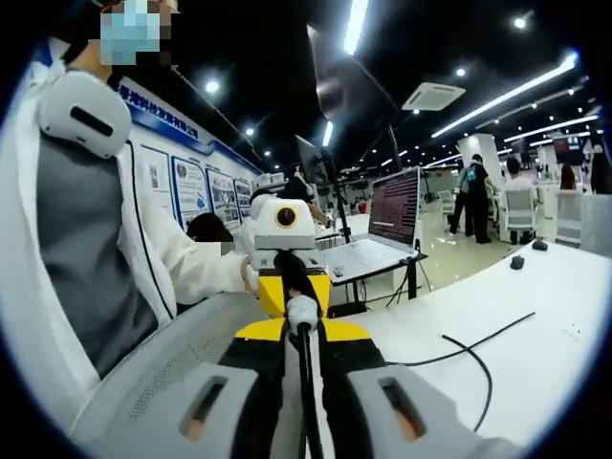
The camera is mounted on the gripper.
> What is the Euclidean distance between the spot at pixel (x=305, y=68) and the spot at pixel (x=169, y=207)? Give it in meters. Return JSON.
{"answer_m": 2.135}
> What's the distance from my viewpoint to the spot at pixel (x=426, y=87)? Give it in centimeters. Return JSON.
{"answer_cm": 187.4}
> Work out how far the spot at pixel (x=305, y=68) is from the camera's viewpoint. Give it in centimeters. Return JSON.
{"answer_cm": 181.4}
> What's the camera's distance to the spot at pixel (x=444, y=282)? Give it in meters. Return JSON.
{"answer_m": 1.858}
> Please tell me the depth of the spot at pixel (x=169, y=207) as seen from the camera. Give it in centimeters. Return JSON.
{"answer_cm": 157.8}
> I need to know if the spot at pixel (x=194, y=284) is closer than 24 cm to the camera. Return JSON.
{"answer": false}
